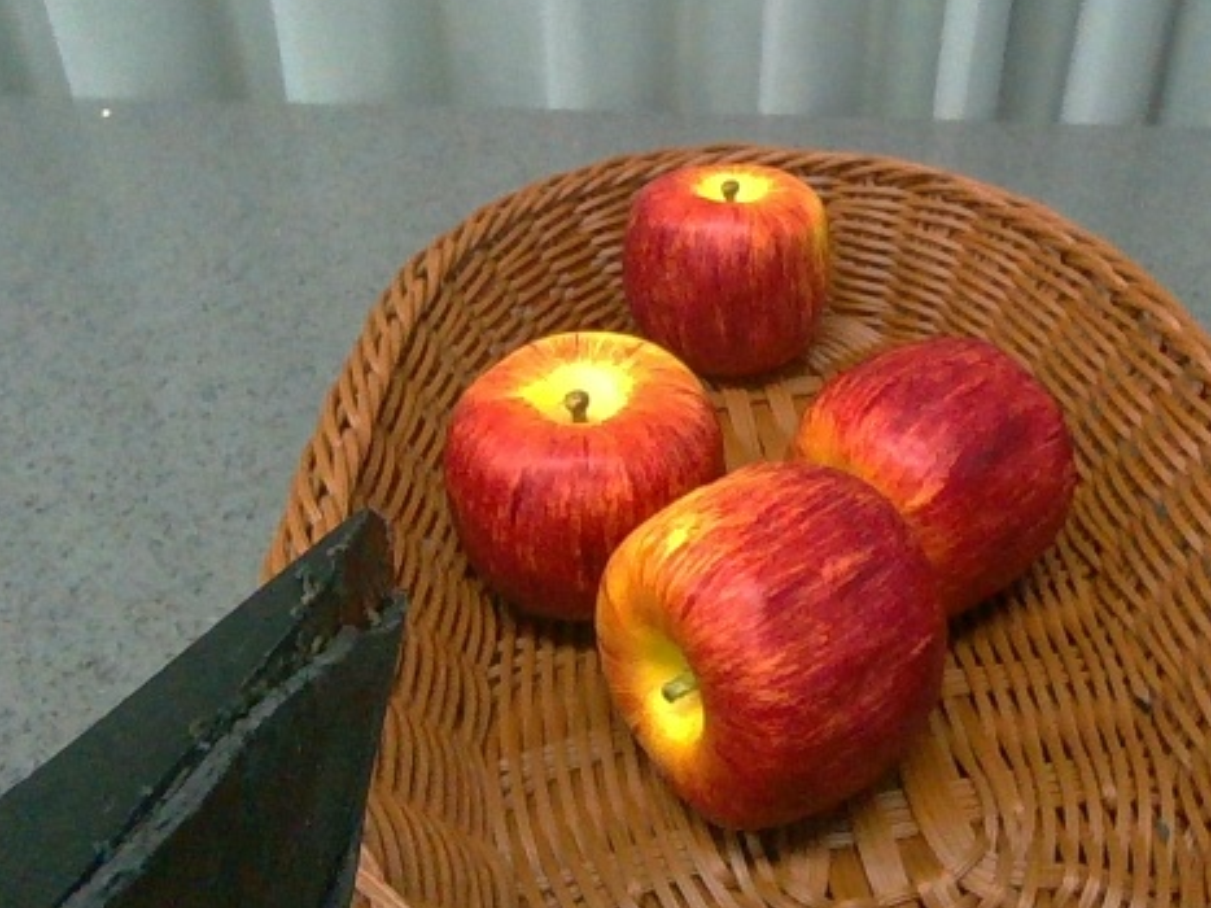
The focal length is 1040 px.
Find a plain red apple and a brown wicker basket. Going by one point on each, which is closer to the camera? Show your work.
Plain red apple: pixel (771, 621), depth ≈ 19.2 cm
Brown wicker basket: pixel (1098, 764), depth ≈ 23.5 cm
Comparison: 19.2 < 23.5
Closer: plain red apple
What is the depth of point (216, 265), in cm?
45.9
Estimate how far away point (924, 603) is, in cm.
20.7
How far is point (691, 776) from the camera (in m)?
0.206
